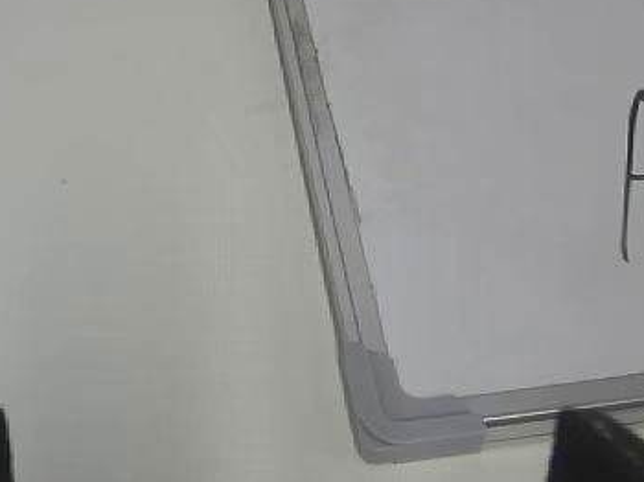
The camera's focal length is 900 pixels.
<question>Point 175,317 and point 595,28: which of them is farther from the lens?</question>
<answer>point 595,28</answer>
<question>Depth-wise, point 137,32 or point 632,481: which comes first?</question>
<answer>point 632,481</answer>
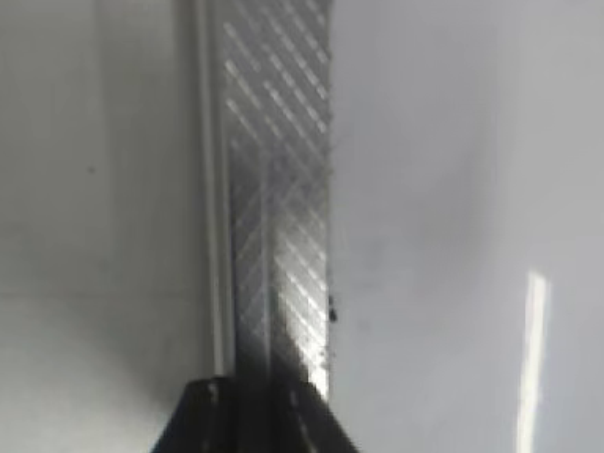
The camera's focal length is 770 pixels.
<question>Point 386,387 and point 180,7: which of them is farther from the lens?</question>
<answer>point 386,387</answer>
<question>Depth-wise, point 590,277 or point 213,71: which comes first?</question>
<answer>point 213,71</answer>
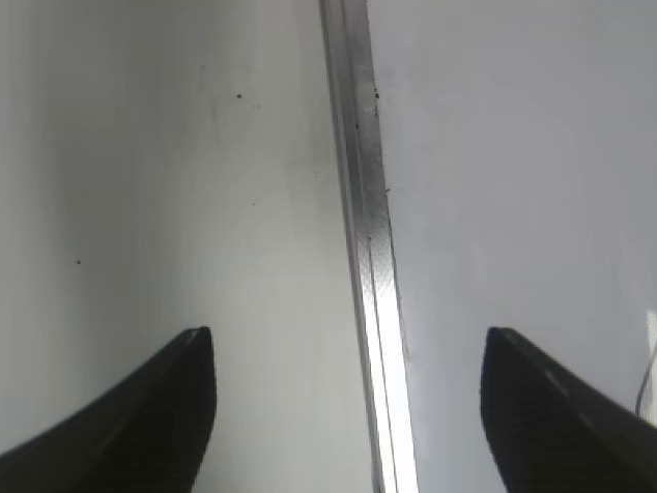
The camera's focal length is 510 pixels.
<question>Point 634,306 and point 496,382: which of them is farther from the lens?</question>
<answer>point 634,306</answer>
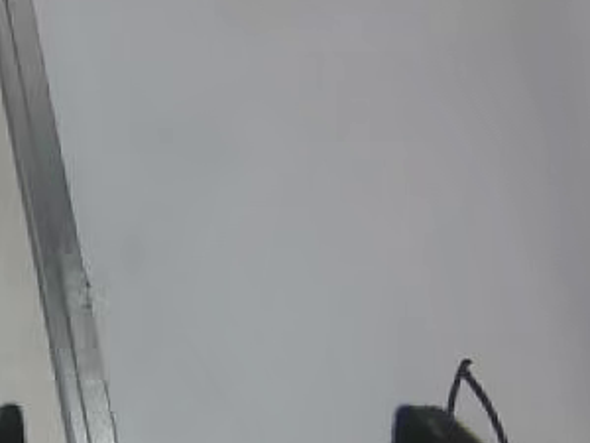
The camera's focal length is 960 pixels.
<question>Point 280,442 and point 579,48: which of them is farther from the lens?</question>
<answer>point 579,48</answer>
